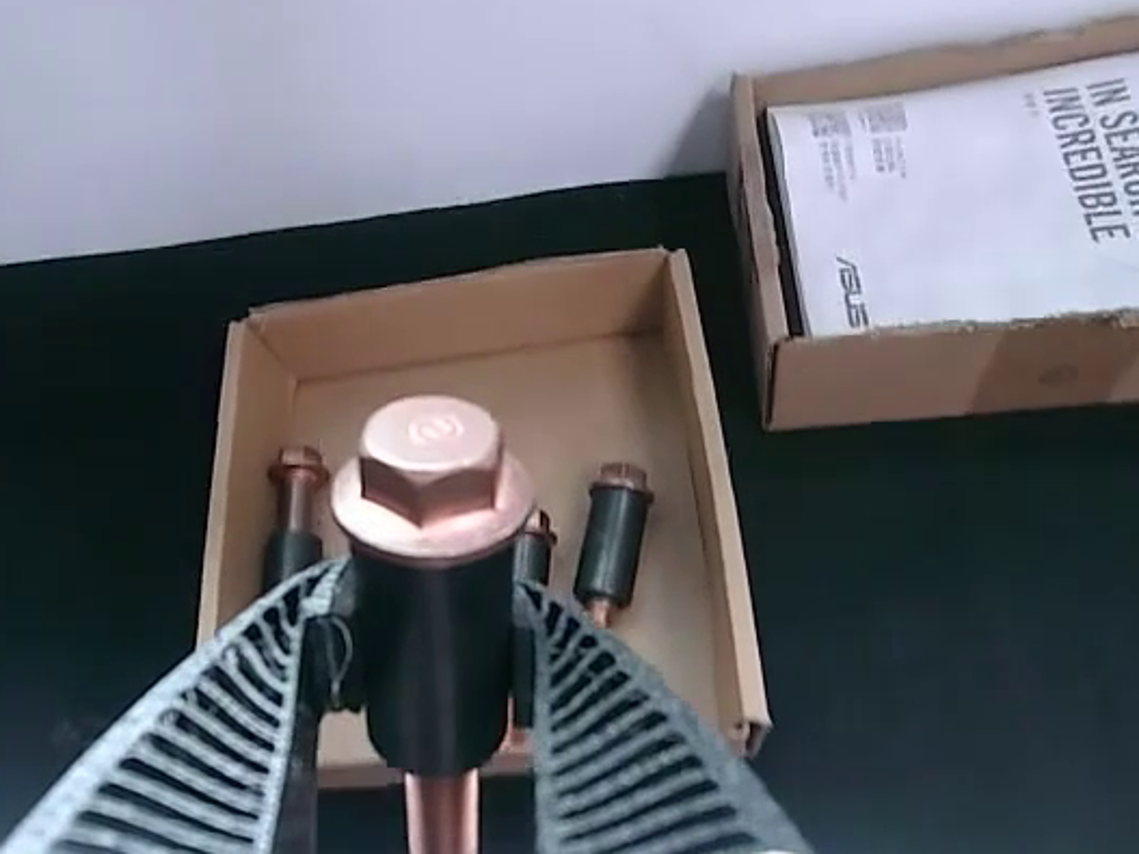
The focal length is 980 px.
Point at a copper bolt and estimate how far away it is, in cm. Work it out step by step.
Pixel: (299, 476)
Edge pixels: (299, 446), (299, 530)
Apparent size = 530 - 446 = 84 px
Real size ~ 2.9 cm
Distance from the camera = focal length * real size / apparent size = 980 * 2.9 / 84 = 33.8 cm
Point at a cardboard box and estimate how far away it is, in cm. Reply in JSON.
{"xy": [582, 349], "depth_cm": 35.3}
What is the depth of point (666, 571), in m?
0.31
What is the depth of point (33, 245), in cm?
42.6
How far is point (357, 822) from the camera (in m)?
0.30
